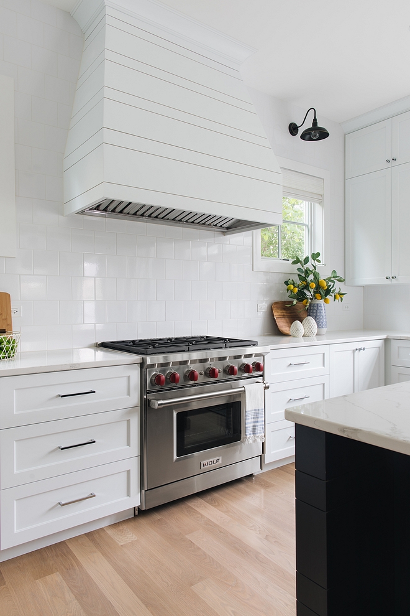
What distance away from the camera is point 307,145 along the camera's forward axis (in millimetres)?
3857

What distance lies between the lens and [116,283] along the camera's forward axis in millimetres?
2676

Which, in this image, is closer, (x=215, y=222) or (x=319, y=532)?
(x=319, y=532)

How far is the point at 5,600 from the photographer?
5.16 feet

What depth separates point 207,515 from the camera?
7.21ft

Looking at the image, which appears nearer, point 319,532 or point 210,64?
point 319,532

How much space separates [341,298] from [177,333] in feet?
5.18

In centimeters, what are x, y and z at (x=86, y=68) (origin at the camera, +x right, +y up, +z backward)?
(-69, 138, -238)

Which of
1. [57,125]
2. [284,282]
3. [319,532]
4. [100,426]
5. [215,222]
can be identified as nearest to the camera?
[319,532]

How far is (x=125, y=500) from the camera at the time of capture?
6.88 ft

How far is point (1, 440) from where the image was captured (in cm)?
174

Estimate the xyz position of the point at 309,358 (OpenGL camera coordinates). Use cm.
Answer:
(76, -37, -296)

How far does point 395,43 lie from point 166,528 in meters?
3.42

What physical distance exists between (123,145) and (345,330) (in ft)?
9.80

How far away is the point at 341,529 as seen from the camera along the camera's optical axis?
0.99 m

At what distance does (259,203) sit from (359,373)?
165 centimetres

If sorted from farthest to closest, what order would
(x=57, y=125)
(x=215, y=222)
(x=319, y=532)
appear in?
(x=215, y=222) → (x=57, y=125) → (x=319, y=532)

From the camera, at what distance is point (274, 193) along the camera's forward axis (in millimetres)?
2844

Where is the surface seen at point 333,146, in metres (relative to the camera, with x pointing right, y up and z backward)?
(1.29, 1.62, -4.11)

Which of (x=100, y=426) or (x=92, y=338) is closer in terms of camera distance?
(x=100, y=426)

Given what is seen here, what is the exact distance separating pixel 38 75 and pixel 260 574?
2830 mm

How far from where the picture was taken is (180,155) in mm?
2346

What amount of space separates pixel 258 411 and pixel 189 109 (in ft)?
6.13
